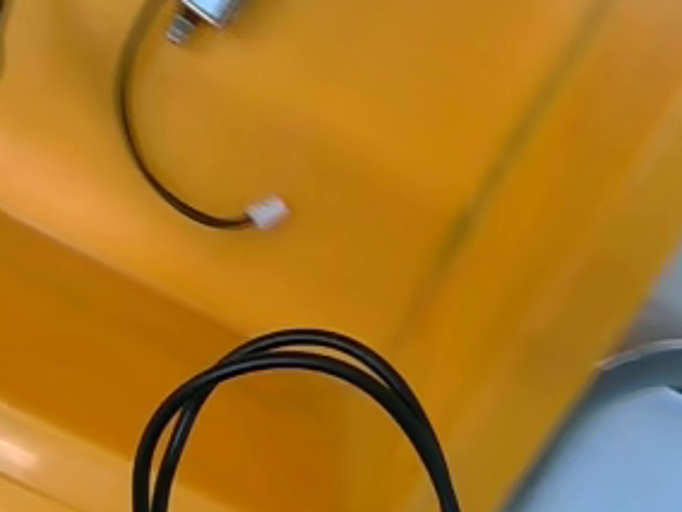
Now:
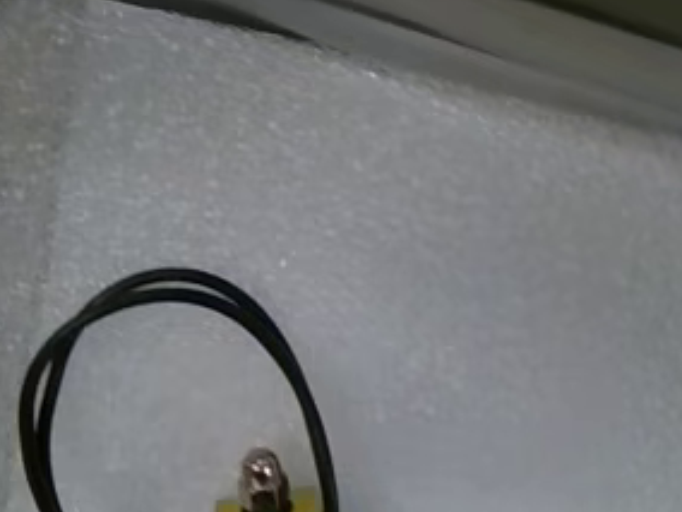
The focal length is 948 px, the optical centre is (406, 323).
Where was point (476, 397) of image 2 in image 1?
out of view
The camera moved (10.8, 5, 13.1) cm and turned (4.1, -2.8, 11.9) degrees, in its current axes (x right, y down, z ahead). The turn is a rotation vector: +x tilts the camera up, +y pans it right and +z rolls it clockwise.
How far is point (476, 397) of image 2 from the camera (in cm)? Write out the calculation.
Same point in image 1: out of view, so can't triangulate
Depth by eye ≈ 12.0 cm
